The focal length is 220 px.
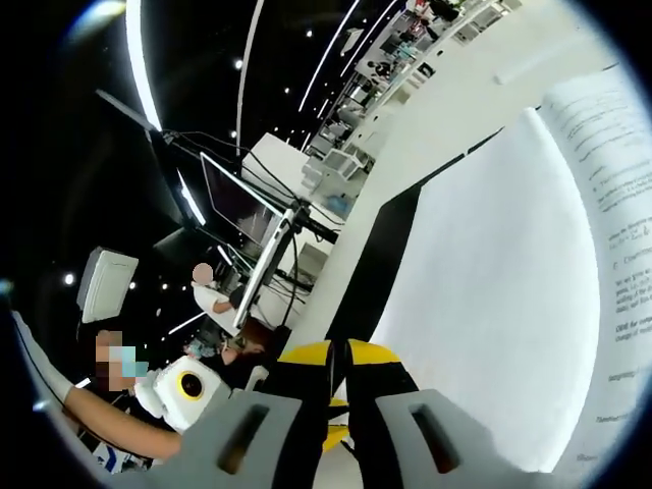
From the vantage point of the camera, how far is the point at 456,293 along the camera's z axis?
0.129m

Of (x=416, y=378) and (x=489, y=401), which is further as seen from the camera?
(x=416, y=378)

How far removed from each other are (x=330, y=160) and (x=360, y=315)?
10.620ft

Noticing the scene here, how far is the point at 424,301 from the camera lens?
158 millimetres

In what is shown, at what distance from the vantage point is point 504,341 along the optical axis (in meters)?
0.076

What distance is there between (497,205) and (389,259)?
145 mm

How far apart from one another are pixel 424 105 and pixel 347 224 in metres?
0.422

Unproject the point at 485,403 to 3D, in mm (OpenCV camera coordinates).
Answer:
(73, 75, 64)

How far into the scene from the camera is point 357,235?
0.410 meters

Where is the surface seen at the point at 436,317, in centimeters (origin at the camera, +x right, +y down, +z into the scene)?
(7.2, 4.8, 13.6)

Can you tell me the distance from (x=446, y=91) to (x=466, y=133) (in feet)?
0.952

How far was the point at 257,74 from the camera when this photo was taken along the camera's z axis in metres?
2.602

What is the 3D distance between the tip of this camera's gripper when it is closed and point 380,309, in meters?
0.095

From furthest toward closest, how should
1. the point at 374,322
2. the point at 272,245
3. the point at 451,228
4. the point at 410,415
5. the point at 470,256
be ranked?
the point at 272,245 → the point at 374,322 → the point at 451,228 → the point at 470,256 → the point at 410,415

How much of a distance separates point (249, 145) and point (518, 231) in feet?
17.046

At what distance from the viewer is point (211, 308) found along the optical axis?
72.45 inches

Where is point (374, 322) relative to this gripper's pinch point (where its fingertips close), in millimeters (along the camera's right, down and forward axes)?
(36, 12, 81)

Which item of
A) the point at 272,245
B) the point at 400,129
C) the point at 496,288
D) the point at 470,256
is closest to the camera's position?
the point at 496,288

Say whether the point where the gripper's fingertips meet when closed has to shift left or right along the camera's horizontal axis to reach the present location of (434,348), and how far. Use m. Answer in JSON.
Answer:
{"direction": "right", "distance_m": 0.061}

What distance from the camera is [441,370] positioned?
0.341ft

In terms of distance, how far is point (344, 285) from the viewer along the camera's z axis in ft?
1.083

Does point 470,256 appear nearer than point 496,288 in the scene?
No

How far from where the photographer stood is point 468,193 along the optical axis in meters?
0.168

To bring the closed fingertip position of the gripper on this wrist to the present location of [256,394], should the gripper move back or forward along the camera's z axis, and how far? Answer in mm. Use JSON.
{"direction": "back", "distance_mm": 71}

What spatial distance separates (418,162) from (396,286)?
0.233 metres

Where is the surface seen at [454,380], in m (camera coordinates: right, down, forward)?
(0.067, 0.074, 0.090)

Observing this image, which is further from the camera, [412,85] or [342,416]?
[412,85]
